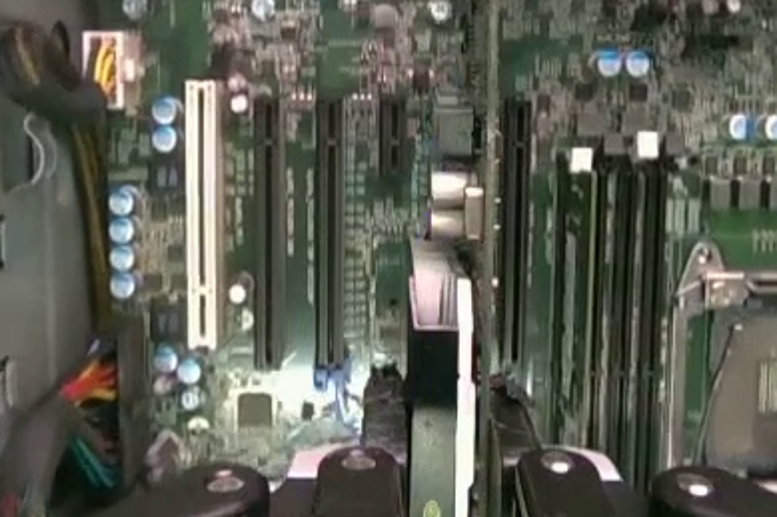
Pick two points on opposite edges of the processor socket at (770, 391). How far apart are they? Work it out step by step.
Actual span ≈ 7.4 cm
Opposite edges: (768, 476), (774, 270)
Apparent span = sqrt((774 - 768)^2 + (476 - 270)^2) = 206 px
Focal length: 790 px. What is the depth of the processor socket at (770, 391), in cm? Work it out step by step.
Depth = focal length * actual span / apparent span = 790 * 7.4 / 206 = 28.4 cm
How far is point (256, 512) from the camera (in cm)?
9.5
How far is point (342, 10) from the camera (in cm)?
26.2
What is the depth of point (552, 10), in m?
0.264
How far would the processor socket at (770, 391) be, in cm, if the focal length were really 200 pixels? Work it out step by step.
Depth = focal length * actual span / apparent span = 200 * 7.4 / 206 = 7.2 cm
